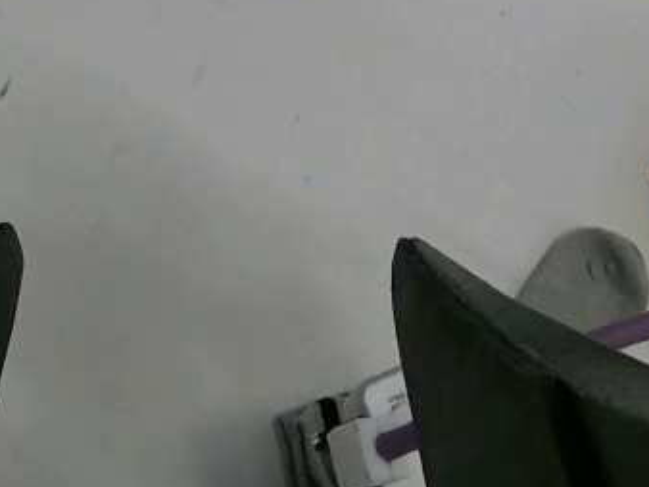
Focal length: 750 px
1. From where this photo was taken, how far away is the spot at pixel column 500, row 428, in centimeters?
9.5cm
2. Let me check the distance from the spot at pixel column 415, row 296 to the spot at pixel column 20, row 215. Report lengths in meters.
0.261m
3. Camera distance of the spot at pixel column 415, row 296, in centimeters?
13.5cm
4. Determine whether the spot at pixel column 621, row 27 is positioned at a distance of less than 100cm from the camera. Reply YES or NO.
YES
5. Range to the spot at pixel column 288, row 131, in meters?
0.431m
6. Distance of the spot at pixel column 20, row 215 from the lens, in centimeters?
34.1cm
